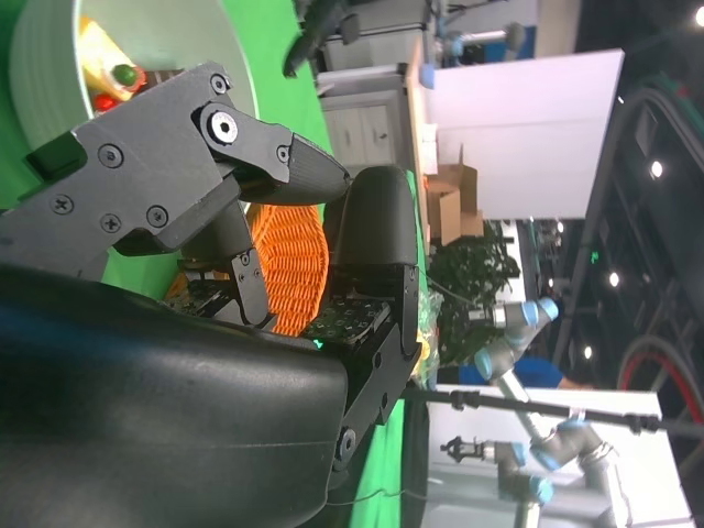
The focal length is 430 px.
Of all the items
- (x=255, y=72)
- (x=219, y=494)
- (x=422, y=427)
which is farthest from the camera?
(x=422, y=427)

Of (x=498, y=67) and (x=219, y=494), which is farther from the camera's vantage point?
(x=498, y=67)

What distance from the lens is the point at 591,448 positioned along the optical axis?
148.5 cm

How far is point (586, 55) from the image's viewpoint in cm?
208.5

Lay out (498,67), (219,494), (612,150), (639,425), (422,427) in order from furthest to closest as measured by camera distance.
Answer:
(612,150)
(498,67)
(422,427)
(639,425)
(219,494)

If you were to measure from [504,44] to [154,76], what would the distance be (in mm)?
2638

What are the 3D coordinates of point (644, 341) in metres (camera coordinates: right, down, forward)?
(2.698, 0.742, 3.985)

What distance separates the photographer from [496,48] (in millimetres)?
2530

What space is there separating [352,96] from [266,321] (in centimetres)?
215.7

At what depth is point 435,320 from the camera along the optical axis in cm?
120.0

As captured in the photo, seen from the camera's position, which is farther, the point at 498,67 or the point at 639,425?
the point at 498,67

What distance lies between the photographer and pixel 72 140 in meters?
0.081

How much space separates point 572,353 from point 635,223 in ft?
6.017

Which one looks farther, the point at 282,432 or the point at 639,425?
the point at 639,425

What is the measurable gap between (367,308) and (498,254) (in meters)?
4.403

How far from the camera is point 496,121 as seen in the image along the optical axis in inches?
92.64

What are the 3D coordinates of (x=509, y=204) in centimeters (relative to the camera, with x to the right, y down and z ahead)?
(96.8, -37.4, 271.5)

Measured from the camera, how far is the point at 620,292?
4.341 m

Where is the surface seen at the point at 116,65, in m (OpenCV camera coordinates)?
(-0.169, -0.138, 0.296)

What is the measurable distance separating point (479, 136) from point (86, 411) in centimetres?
257.9

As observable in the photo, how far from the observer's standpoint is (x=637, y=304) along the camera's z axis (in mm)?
4061

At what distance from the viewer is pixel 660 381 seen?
3766 mm
